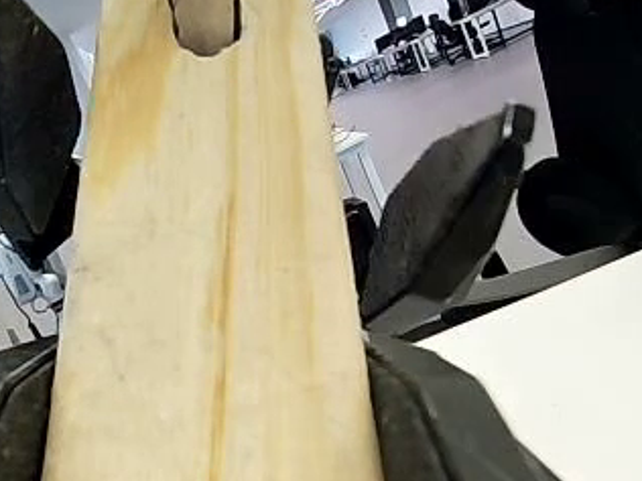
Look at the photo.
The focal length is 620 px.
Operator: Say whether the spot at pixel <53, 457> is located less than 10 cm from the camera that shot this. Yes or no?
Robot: yes
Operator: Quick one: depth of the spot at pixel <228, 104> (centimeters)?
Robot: 10.2 cm
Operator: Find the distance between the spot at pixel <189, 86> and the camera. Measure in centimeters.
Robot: 10.3 cm
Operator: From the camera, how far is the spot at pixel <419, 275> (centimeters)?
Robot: 11.2 cm
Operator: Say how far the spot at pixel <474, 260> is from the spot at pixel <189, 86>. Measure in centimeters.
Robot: 5.7 cm
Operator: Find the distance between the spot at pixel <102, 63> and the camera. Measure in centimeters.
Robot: 10.3 cm
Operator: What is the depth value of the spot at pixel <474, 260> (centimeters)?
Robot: 11.3 cm
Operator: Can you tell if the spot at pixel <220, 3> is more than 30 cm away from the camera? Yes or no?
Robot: no
